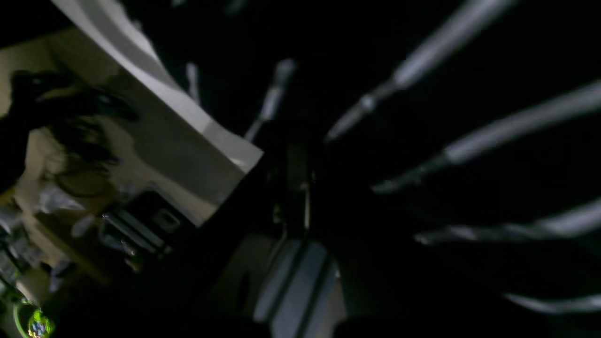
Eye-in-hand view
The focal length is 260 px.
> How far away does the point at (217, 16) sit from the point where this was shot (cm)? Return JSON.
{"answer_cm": 9.6}
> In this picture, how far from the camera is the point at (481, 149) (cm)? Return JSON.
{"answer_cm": 8.8}
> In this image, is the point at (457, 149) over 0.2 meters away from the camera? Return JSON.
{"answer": false}
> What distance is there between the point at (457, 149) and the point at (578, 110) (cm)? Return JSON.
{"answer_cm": 3.2}
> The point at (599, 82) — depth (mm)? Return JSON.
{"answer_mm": 66}
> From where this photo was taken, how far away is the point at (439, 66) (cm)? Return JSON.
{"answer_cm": 7.9}
